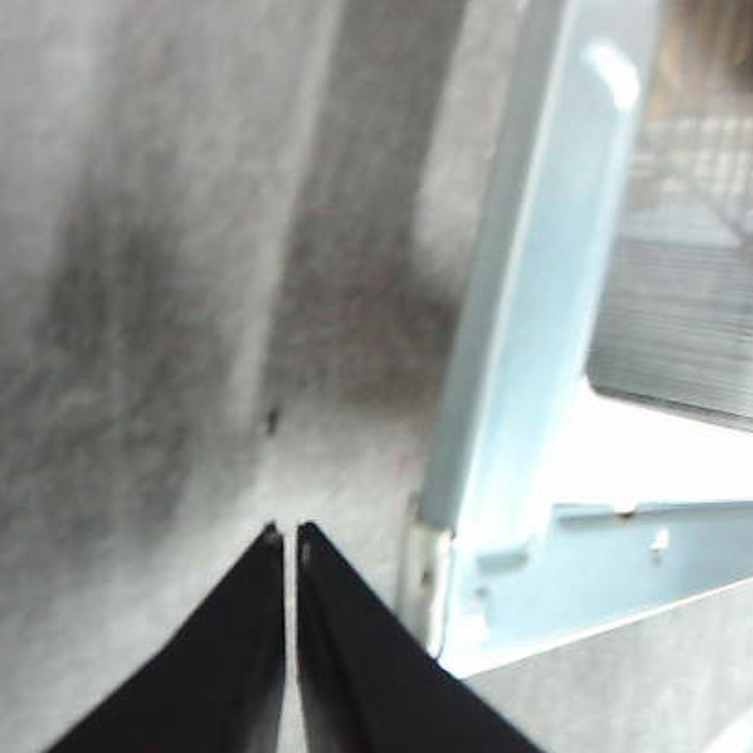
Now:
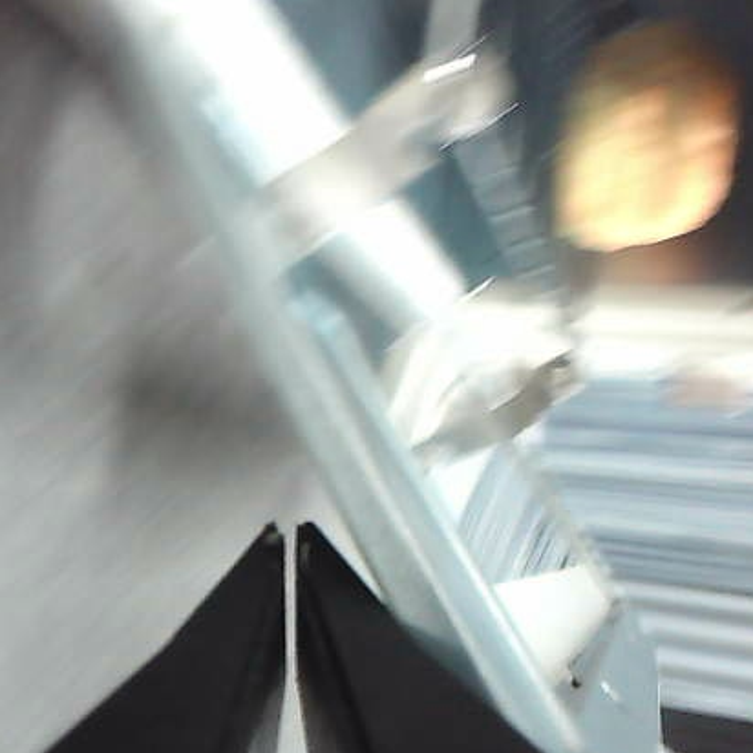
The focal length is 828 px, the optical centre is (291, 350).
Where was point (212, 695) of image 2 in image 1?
on the gripper
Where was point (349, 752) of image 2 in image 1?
on the gripper
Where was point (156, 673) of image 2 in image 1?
on the gripper
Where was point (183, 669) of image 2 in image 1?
on the gripper
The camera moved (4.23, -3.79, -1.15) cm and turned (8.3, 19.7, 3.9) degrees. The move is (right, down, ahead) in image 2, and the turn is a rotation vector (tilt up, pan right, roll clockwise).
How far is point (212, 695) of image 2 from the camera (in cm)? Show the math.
Match in image 1: it moves with the camera, so can't triangulate
Depth by eye ≈ 7.7 cm
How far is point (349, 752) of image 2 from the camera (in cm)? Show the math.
Match in image 1: it moves with the camera, so can't triangulate
Depth by eye ≈ 7.3 cm
